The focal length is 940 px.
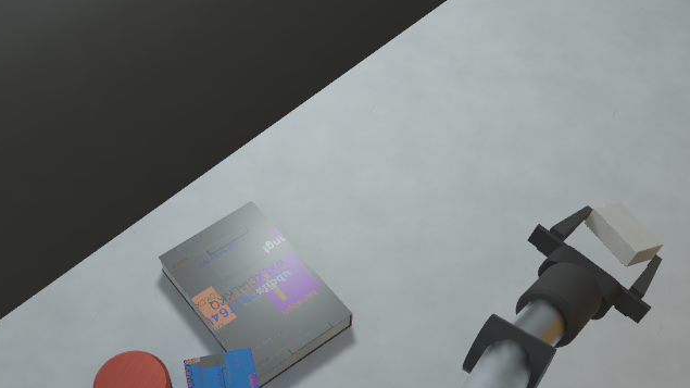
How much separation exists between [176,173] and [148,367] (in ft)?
1.95

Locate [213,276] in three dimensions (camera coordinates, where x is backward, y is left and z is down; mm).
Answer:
(-1107, 156, 98)

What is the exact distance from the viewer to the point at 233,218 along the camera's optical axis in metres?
1.16

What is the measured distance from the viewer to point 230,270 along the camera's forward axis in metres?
1.11

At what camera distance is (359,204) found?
1210 mm

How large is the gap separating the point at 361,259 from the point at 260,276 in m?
0.13

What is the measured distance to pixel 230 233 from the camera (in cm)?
114.4

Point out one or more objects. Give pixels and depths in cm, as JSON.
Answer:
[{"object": "box", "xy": [623, 234], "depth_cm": 94.8}, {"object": "book", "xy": [255, 291], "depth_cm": 109.6}]

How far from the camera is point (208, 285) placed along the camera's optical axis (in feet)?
3.61

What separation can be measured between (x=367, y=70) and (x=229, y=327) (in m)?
0.47

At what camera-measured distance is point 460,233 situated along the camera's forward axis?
118.9cm

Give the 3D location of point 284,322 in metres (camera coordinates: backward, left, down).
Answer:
(-1.074, 0.070, 0.147)

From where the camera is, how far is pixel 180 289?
1.12m

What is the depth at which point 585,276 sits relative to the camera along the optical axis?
84.5 centimetres
